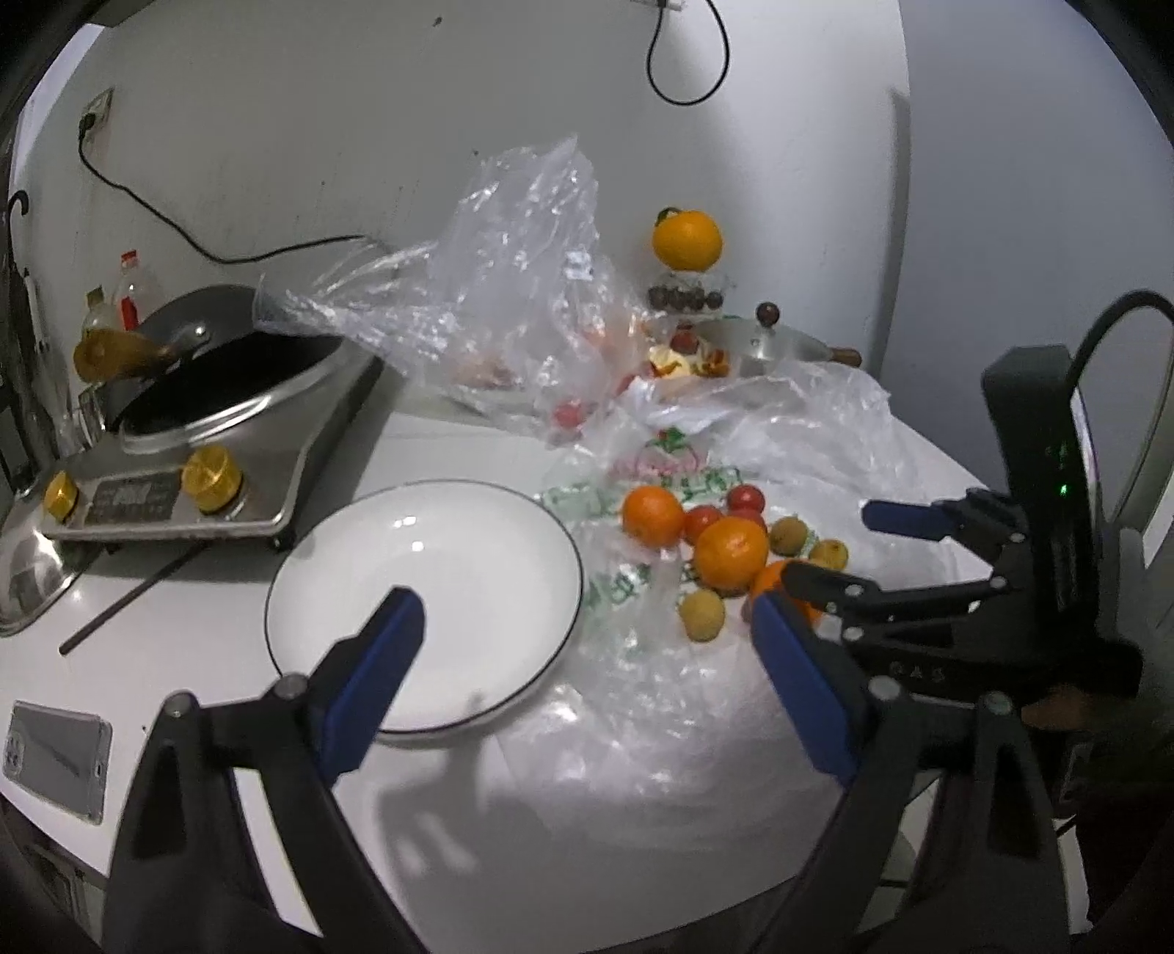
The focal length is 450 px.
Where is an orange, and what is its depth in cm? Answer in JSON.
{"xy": [650, 514], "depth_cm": 26.8}
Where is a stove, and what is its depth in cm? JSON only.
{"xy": [218, 448], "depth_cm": 20.1}
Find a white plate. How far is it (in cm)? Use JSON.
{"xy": [495, 571], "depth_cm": 25.7}
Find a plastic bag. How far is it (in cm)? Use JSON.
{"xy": [511, 312], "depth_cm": 36.4}
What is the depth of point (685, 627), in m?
0.222
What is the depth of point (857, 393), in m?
0.312
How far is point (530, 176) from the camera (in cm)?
32.7
